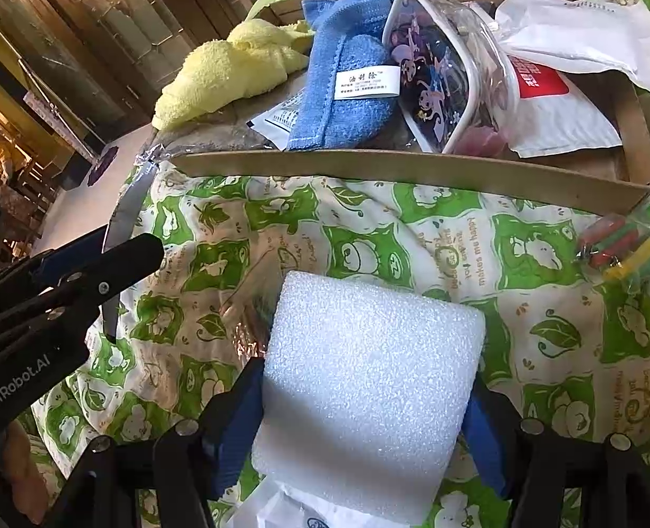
how far away is point <403, 512> from the camera in this shot
(Unit: metres) Tell me briefly.

Roughly 0.081 meters.

Say which is nearer to the lens: point <471, 201> or point <411, 373>. Answer in a sentence.

Pretty sure it's point <411, 373>.

How far from point <471, 201> is point <522, 434>? (Unit: metres) Answer in a sentence.

It's about 0.110 meters.

